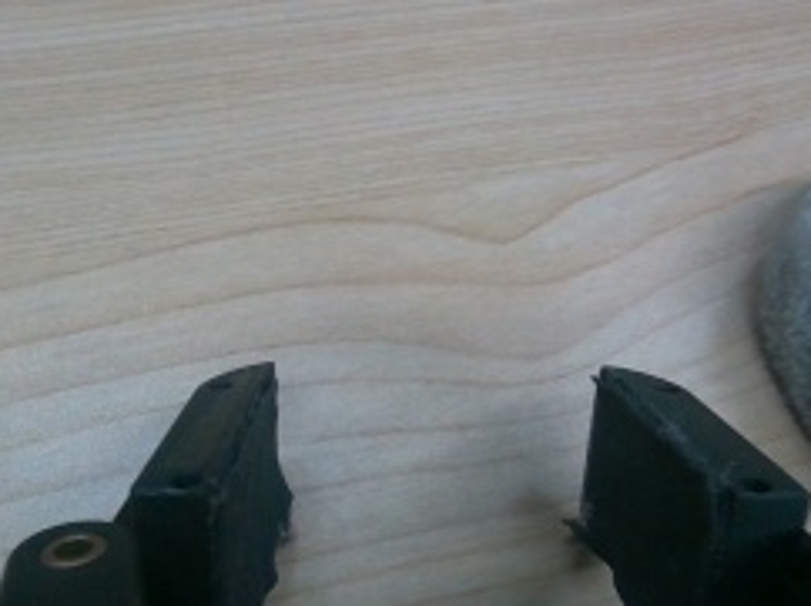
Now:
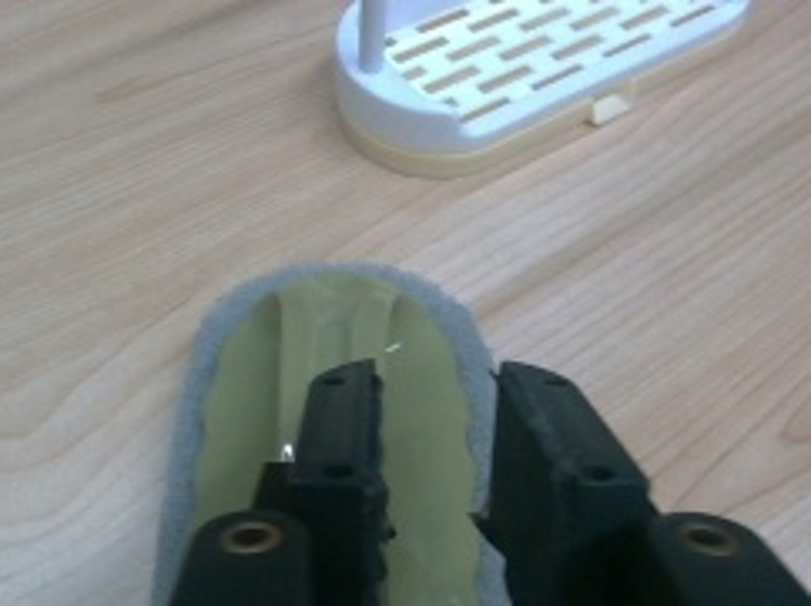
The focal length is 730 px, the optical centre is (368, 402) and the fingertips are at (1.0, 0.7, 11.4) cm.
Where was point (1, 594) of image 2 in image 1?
[452, 448]
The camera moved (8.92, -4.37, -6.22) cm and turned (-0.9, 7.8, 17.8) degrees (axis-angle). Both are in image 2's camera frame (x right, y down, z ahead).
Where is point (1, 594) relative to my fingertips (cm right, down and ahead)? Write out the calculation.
In image 1: (452, 448)
Lens distortion: small
Corrected for the turn = (452, 448) rotated by (0.9, -7.8, -17.8) degrees = (362, 424)
Shift in x = 362 - 1 = 361 px
Pixels from centre = 362 - 368 = -6 px
Depth = (focal length * move right - pixels from centre * move ahead) / shift = (730 * 8.92 - (-6) * (-6.22)) / 361 = (6511.6 - 37.32) / 361 = 6474.28 / 361 = 17.9 cm
Right of the camera = (x - centre x) * depth / focal length = (1 - 368) * 17.9 / 730 = -9.0 cm
Down from the camera = (y - centre y) * depth / focal length = (594 - 402) * 17.9 / 730 = 4.7 cm
Offset = (right, down, depth) - fingertips = (-9.0, 4.7, 17.9) - (1.0, 0.7, 11.4) = (-10.0, 4.0, 6.5) cm
If I closed now, would that point be between the fingertips? no
